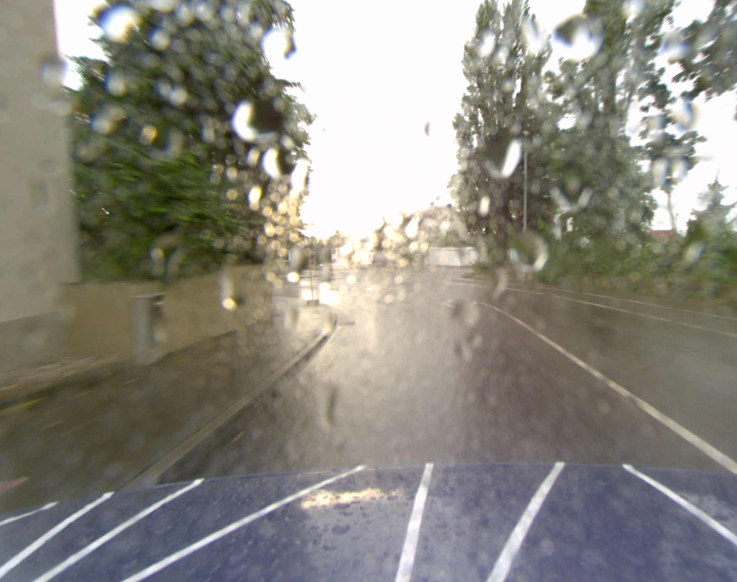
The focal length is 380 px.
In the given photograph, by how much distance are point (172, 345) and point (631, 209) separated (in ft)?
114

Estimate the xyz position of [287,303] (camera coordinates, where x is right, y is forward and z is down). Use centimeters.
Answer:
(-392, 2086, 61)

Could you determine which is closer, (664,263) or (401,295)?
(664,263)

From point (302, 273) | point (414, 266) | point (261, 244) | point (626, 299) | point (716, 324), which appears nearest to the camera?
point (716, 324)

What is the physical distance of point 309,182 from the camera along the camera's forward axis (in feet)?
46.8

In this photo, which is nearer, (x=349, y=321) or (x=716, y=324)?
(x=716, y=324)

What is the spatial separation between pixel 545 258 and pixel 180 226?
66.8ft

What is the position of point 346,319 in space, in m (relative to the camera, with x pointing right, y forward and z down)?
(-0.56, 12.91, 0.92)

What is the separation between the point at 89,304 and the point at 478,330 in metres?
7.19

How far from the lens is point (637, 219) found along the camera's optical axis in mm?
28955

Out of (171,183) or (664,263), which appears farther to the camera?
(664,263)

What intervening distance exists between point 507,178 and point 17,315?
2373cm

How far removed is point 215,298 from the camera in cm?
922

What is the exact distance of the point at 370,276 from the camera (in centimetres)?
3911

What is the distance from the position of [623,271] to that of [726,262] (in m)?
4.41

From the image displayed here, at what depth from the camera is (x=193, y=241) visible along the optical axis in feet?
25.9

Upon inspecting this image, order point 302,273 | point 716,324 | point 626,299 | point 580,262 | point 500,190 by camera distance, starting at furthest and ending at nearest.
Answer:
point 302,273
point 500,190
point 580,262
point 626,299
point 716,324

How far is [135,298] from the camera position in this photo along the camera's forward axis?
6786 millimetres

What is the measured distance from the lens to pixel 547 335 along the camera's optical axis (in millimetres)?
7732

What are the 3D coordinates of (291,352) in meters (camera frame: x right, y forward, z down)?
(-1.38, 7.79, 1.16)

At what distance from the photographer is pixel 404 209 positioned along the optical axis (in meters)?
58.8

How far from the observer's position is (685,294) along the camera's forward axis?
11.0 metres

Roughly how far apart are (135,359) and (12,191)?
2.75m
